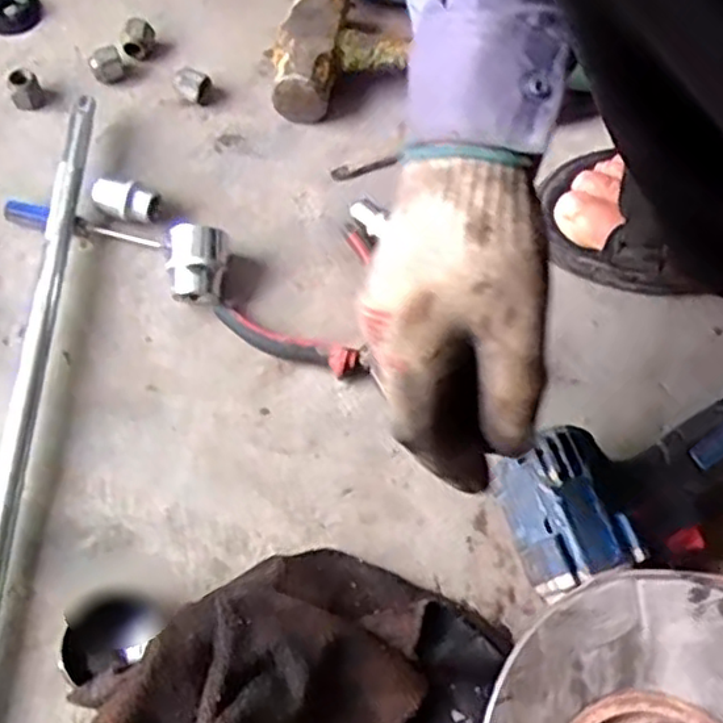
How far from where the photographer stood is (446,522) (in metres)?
0.482

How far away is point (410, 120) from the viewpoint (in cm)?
35.9

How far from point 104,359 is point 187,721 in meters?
0.229

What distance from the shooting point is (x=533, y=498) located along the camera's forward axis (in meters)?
0.439

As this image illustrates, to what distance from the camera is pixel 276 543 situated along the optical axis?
0.472 meters

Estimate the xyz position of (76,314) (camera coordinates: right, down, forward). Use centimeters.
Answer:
(-18.5, -3.0, 51.4)

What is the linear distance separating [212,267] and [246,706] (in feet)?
0.860

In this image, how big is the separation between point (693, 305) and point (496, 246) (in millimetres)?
295

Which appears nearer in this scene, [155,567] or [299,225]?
[155,567]

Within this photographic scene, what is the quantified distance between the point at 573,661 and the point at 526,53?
0.272m

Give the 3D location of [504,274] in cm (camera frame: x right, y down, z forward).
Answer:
(5.7, -3.5, 32.0)

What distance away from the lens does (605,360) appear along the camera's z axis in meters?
0.537

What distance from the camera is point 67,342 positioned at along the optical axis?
1.671 ft

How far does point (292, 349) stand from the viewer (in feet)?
1.662

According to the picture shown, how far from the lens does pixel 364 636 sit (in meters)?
0.417

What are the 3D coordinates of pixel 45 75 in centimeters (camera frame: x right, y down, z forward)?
(-23.5, -21.3, 59.0)

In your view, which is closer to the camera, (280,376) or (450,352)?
(450,352)

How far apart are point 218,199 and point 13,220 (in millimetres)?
141

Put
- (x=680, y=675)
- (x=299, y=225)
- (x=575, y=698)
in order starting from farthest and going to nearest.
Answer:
(x=299, y=225)
(x=575, y=698)
(x=680, y=675)

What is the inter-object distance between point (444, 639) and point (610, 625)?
0.110 meters

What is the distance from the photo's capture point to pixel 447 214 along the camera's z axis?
32.8 centimetres

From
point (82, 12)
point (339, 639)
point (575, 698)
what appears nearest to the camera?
point (575, 698)
